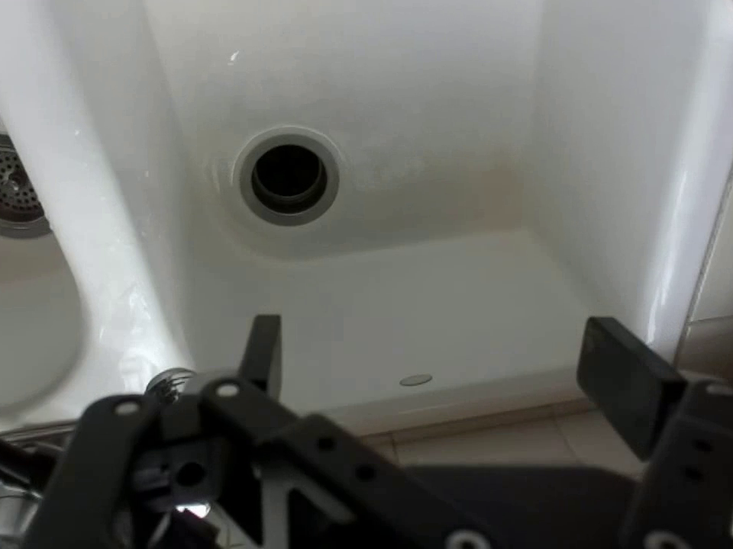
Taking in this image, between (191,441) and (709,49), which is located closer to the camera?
(191,441)

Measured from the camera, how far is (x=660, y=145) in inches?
17.26

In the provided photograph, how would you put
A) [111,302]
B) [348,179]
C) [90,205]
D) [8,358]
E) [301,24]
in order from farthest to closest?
[348,179], [301,24], [8,358], [111,302], [90,205]

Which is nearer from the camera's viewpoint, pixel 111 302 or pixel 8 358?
pixel 111 302

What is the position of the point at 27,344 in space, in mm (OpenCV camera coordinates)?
(-308, 64, 487)

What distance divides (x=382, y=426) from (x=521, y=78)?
394mm

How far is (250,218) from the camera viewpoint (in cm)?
65.8

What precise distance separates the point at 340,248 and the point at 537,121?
0.26 meters

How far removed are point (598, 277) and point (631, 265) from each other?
0.06m

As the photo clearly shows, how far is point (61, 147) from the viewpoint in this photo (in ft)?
1.08

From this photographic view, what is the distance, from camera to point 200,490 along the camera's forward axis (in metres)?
0.11

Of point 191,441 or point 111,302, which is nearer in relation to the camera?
point 191,441

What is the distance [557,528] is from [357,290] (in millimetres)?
550

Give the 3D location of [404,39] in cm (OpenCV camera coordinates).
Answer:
(3.7, -23.9, 57.3)

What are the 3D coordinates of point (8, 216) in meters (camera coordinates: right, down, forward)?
(-0.365, -0.060, 0.546)

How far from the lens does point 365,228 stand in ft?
2.26

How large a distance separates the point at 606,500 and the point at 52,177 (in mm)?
353

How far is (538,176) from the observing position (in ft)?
2.13

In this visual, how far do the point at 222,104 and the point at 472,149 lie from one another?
0.28 m

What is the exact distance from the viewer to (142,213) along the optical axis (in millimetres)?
401

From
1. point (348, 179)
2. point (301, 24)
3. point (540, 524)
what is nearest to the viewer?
point (540, 524)

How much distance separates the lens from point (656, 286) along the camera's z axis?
0.49m

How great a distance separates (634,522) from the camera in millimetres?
76
